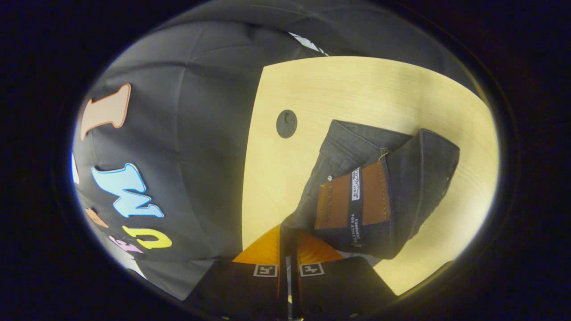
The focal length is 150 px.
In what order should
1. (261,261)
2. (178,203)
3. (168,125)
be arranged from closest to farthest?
(261,261) < (168,125) < (178,203)

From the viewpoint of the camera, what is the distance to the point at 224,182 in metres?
0.538

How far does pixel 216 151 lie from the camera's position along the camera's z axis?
1.534ft

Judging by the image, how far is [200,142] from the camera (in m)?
0.423

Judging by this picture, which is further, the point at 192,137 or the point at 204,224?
the point at 204,224

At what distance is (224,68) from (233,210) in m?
0.683

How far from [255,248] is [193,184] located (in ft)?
1.664

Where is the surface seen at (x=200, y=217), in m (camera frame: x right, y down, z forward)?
(-0.409, 0.286, 0.548)

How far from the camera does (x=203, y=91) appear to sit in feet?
1.188

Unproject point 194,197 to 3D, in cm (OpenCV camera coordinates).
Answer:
(-37.9, 15.6, 49.3)

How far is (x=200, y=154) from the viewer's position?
0.440 metres

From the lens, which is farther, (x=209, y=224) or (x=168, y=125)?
(x=209, y=224)

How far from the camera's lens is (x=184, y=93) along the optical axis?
1.085 ft

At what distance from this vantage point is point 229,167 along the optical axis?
52.1 centimetres

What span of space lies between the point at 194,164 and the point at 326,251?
1.684 ft

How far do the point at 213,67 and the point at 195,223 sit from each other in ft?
2.518

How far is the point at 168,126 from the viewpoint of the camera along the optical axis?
1.105ft

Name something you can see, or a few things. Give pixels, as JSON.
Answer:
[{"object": "waist", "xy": [357, 200]}]
